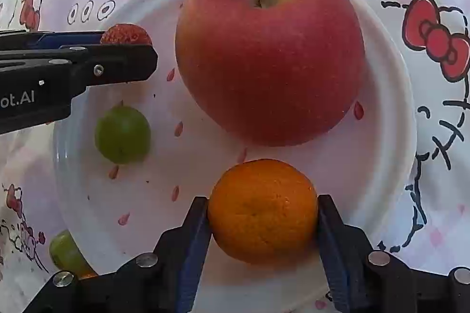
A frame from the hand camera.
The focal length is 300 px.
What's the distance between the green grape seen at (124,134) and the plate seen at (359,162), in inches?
4.6 inches.
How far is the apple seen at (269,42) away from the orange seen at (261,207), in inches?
2.1 inches.
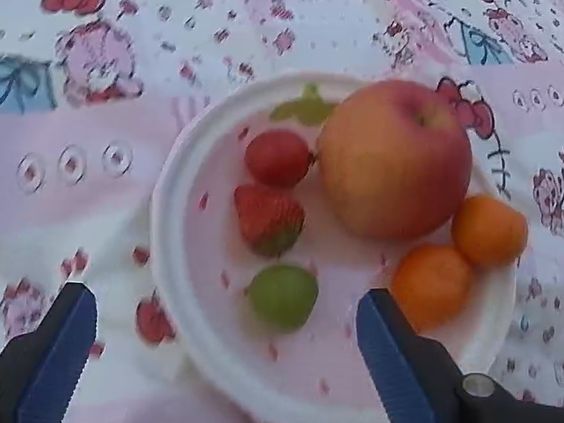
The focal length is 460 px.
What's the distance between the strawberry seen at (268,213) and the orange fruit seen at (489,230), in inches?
4.4 inches.
